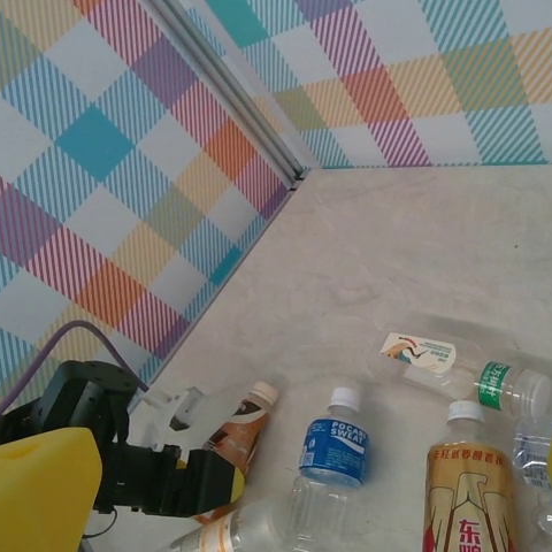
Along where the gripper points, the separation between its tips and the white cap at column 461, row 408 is 230 millimeters.
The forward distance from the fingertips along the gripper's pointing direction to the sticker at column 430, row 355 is 277 millimeters.
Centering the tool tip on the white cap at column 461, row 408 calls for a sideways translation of 124 millimeters right.
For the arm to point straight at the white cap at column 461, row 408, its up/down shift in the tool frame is 199 millimeters down.
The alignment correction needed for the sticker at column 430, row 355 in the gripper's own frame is 105 millimeters right and 178 millimeters down.
